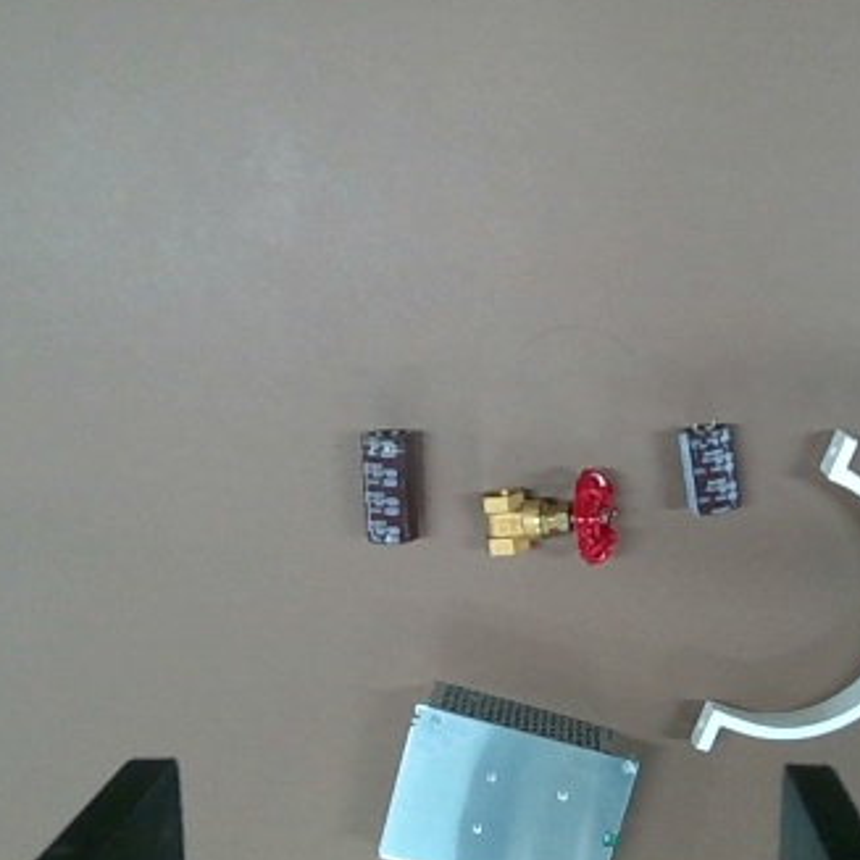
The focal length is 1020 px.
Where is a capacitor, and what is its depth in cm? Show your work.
Position in the image: (390, 482)
Opposite edges: (391, 430), (391, 543)
Span in the image = 543 - 430 = 113 px
Real span ≈ 6.3 cm
Depth = focal length * real span / span in the image = 1020 * 6.3 / 113 = 56.9 cm
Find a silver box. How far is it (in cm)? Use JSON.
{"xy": [508, 813], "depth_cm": 58.1}
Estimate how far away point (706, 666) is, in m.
0.603
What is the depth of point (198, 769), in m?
0.622
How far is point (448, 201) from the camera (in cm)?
57.0
